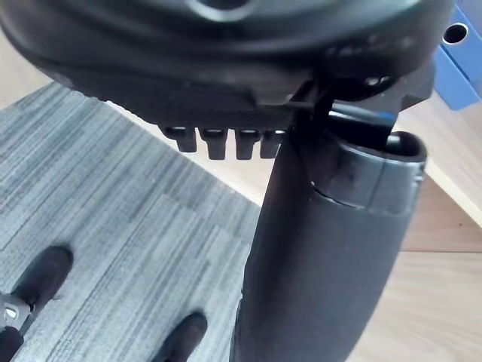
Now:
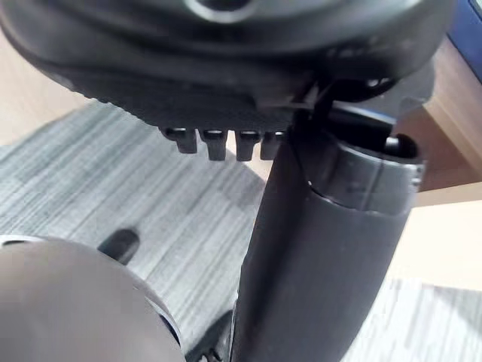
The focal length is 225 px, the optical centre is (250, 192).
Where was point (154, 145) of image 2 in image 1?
[82, 151]
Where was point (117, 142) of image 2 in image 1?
[38, 153]
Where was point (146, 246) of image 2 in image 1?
[84, 263]
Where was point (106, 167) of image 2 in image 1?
[28, 182]
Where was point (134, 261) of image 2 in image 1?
[72, 280]
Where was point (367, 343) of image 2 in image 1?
hidden
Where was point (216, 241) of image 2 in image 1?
[166, 247]
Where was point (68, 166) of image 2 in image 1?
out of view
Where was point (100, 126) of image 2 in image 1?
[17, 137]
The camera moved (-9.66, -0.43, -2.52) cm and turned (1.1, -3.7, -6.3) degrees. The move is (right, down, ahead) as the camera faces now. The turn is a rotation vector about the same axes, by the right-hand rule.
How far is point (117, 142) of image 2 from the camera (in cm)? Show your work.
Same point in image 1: (38, 153)
Lens distortion: small
Without the rotation = (38, 153) rotated by (-1.1, 3.7, 6.3) degrees = (69, 139)
Shift in x = 69 − 117 = -48 px
Pixels from centre = 69 − 250 = -181 px
Depth = (focal length × move right − pixels from centre × move ahead) ÷ shift = (225 × (-9.66) − (-181) × (-2.52)) ÷ (-48) = (-2173.5 − 456.12) ÷ (-48) = -2629.62 ÷ (-48) = 54.8 cm
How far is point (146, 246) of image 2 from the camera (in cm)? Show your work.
Same point in image 1: (84, 263)
Lens distortion: small
Without the rotation = (84, 263) rotated by (-1.1, 3.7, 6.3) degrees = (98, 247)
Shift in x = 98 − 146 = -48 px
Pixels from centre = 98 − 250 = -152 px
Depth = (focal length × move right − pixels from centre × move ahead) ÷ shift = (225 × (-9.66) − (-152) × (-2.52)) ÷ (-48) = (-2173.5 − 383.04) ÷ (-48) = -2556.54 ÷ (-48) = 53.3 cm
